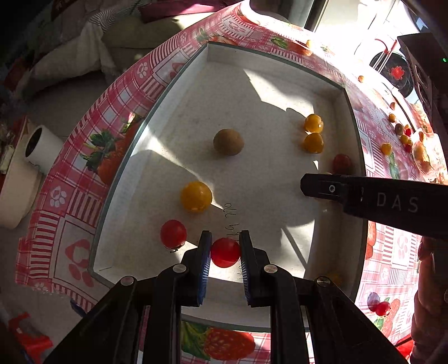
**Question:** To tow the small round red cherry tomato at (x=225, y=252) farther from the dark red cherry tomato at (x=342, y=164), which way should the robot drag it, left or right?
**Answer:** left

**Question:** If the dark red cherry tomato at (x=342, y=164) and the matt olive-brown round fruit at (x=228, y=142) were packed in a box in reverse order from how the photo shows them, which side would the dark red cherry tomato at (x=342, y=164) be on, left or right?
**Answer:** left

